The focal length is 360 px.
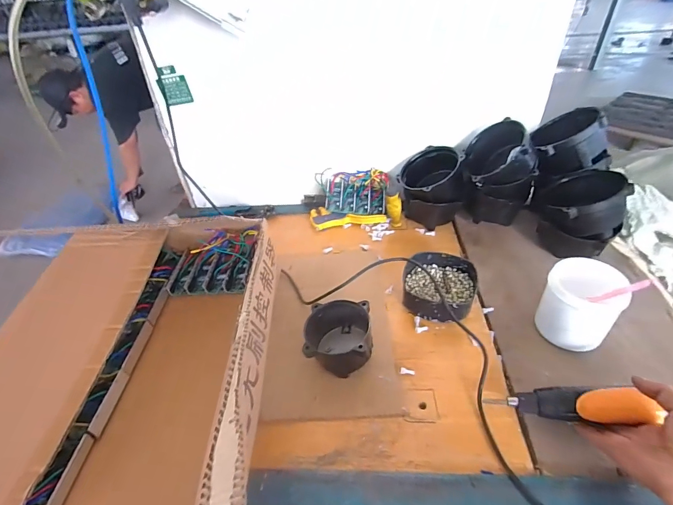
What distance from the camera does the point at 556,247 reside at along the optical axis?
0.683m

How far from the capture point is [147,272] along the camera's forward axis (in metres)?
0.553

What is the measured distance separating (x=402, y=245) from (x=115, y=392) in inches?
21.83

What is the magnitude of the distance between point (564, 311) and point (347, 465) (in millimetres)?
358

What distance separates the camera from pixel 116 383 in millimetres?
464

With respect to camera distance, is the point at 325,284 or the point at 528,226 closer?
the point at 325,284

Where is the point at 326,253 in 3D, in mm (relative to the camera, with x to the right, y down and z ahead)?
(-21, 3, 749)

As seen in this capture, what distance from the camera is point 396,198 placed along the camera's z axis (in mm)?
732

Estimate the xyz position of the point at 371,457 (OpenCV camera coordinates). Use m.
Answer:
(0.043, 0.253, 0.443)

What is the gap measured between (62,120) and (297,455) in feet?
7.689

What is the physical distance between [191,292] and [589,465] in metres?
0.593

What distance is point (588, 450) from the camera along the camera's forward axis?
0.418 m

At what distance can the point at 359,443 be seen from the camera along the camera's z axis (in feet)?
1.501

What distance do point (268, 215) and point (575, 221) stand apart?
63.8cm

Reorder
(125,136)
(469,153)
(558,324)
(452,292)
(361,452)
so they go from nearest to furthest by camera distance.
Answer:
(361,452) < (558,324) < (452,292) < (469,153) < (125,136)

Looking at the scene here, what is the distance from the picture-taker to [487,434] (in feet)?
1.474

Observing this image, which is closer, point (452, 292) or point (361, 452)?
point (361, 452)

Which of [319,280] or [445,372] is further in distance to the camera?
[319,280]

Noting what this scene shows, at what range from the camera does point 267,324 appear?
0.523m

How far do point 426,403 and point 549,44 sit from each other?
694 millimetres

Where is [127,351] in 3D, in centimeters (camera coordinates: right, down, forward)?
(-29.6, 14.0, 50.7)

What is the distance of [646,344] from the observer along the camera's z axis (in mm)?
549

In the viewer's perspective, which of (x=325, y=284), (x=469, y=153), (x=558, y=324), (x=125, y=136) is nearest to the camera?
(x=558, y=324)
